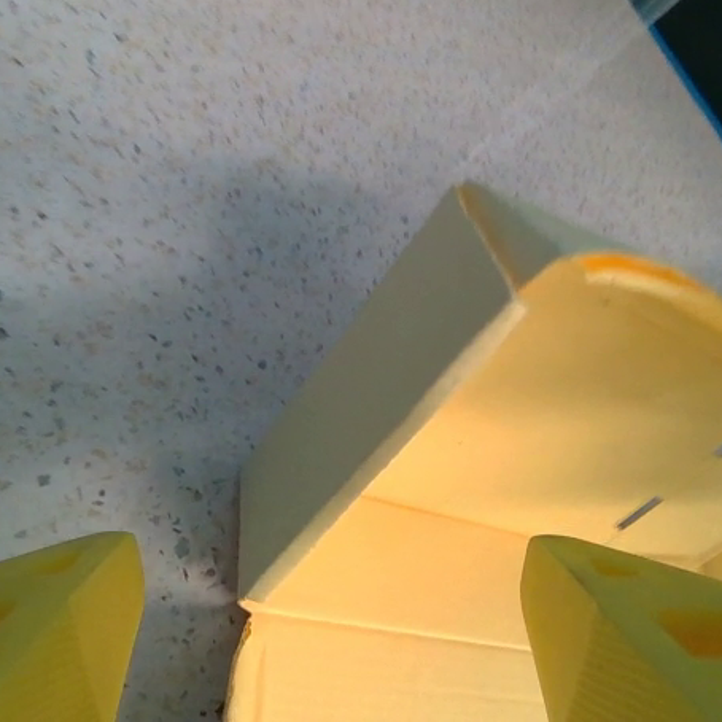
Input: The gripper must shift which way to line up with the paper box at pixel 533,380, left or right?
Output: right
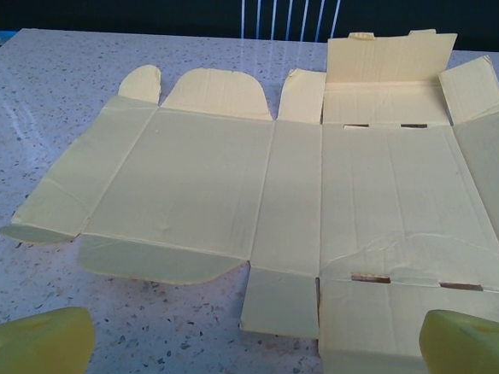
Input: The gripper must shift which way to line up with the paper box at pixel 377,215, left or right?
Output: right
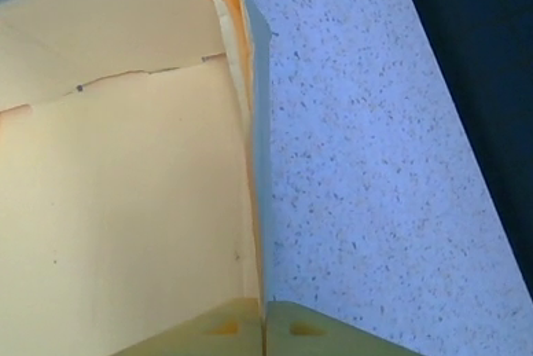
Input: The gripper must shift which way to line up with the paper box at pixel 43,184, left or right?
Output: left
